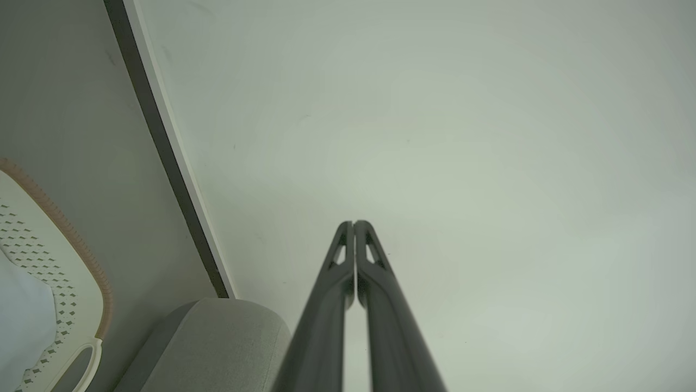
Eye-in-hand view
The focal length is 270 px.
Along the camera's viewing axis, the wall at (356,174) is 669mm out.
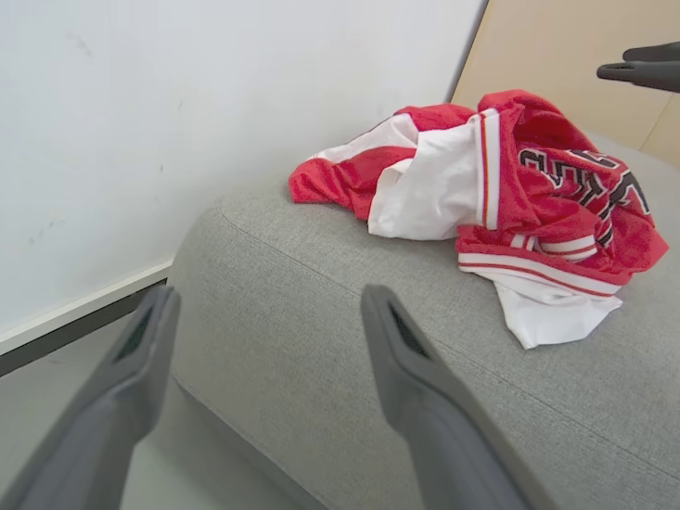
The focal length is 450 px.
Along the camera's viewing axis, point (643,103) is 1357mm out.
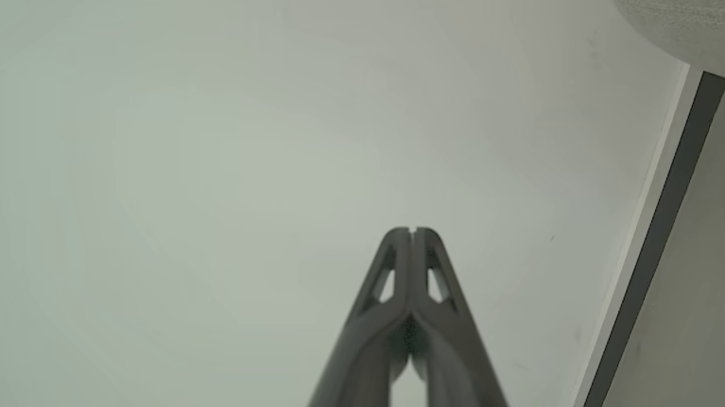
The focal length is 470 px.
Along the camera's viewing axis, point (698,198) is 643mm out.
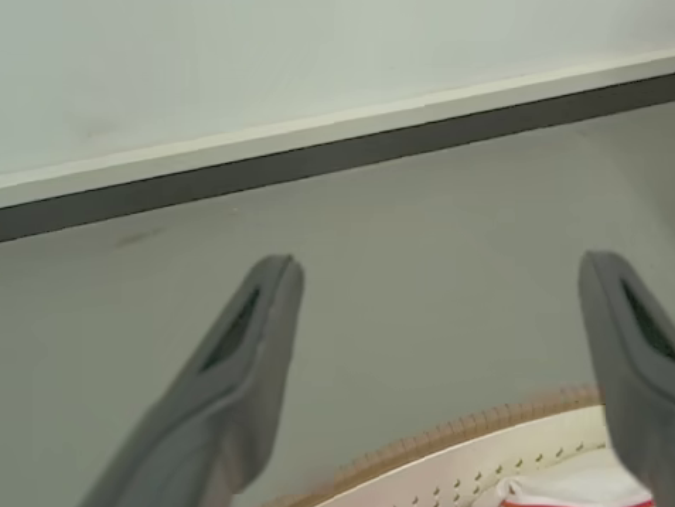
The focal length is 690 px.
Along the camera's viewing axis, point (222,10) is 557mm out.
